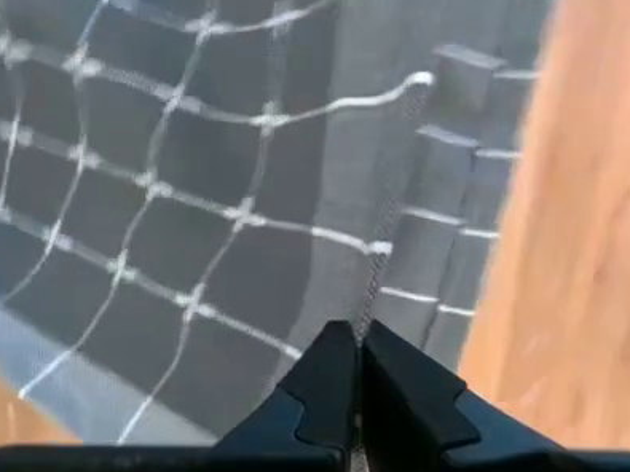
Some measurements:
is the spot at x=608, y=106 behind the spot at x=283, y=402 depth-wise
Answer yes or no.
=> Yes
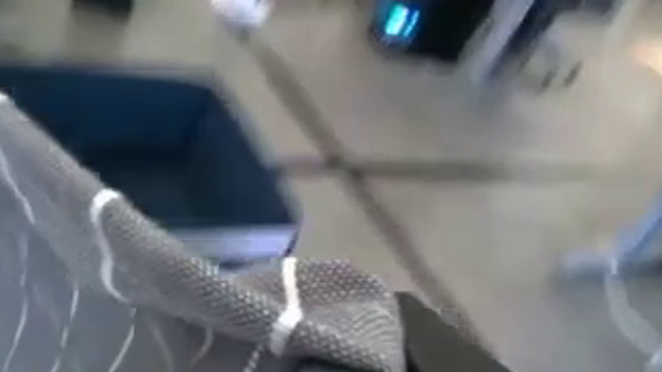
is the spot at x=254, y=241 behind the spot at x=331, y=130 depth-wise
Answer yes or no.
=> No
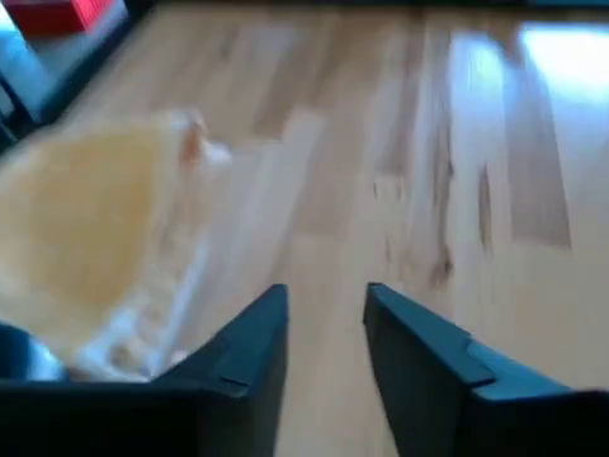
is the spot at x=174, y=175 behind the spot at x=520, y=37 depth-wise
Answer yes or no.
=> No
